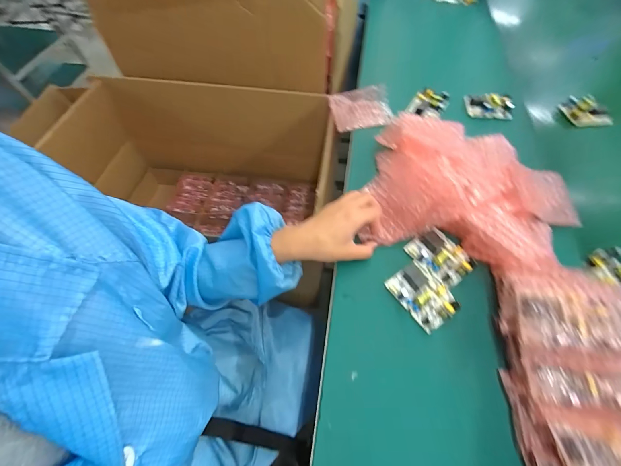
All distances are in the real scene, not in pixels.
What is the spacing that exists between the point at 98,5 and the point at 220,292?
659mm

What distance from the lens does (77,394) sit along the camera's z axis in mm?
188

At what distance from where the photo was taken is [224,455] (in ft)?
1.30

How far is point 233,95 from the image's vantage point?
676 millimetres

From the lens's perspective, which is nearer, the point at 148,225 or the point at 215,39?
the point at 148,225

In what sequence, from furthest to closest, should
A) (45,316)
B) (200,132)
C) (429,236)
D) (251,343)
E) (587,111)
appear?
(200,132)
(587,111)
(251,343)
(429,236)
(45,316)

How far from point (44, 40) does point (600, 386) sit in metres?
2.96

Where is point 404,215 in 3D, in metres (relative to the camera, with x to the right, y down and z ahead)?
(0.143, -0.026, 0.419)

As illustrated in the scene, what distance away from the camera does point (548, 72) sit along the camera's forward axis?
4.641 feet

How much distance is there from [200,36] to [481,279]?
0.71 meters

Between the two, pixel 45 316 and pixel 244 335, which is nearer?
pixel 45 316

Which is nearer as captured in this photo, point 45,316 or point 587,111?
point 45,316

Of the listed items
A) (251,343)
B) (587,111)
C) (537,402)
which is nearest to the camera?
(537,402)

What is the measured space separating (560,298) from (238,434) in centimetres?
44.3

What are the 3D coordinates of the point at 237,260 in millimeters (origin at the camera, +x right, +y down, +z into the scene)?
(-98, 38, 371)

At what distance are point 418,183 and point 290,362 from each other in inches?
15.15

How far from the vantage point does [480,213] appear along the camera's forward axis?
370 mm

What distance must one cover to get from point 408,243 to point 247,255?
0.24 metres

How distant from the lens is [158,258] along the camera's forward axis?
348 mm

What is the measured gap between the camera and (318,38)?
0.57m

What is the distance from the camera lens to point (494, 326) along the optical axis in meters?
0.35

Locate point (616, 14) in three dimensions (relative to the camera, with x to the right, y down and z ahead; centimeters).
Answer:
(115.5, -82.5, 103.6)

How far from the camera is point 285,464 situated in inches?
22.91
